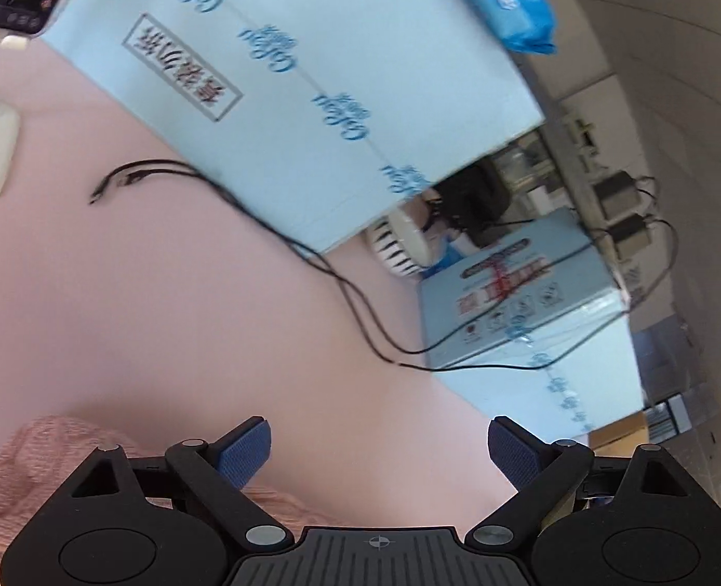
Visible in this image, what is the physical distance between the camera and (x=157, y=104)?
0.29 metres

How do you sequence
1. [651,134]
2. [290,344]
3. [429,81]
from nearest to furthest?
[429,81] → [290,344] → [651,134]

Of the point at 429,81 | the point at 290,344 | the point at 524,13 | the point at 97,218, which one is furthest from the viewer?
the point at 290,344

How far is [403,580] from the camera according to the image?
1.77 inches

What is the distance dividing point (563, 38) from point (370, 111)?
4134 mm

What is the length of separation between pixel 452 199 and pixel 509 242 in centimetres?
31.7

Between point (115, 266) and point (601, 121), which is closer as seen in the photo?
point (115, 266)

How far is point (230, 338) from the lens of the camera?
11.13 inches

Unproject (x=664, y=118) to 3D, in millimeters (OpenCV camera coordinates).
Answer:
(2787, -1741, 2523)

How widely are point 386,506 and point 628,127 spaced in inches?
186.36

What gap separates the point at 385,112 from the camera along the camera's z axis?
0.29m

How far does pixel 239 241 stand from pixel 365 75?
180mm

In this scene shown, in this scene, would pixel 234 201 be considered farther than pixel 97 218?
Yes

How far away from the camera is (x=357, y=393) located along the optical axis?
0.37 metres

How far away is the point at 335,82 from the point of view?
0.28 metres

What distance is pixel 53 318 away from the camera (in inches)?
6.83

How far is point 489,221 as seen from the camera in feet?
2.75

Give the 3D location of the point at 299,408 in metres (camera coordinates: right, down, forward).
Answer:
(-0.051, 0.093, 0.305)

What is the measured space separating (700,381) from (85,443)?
6.32 meters

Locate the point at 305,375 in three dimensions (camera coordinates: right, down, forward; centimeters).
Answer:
(-4.8, 7.1, 32.8)

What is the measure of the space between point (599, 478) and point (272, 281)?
316 mm

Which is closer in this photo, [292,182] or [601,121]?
[292,182]

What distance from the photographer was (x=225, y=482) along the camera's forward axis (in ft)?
0.25
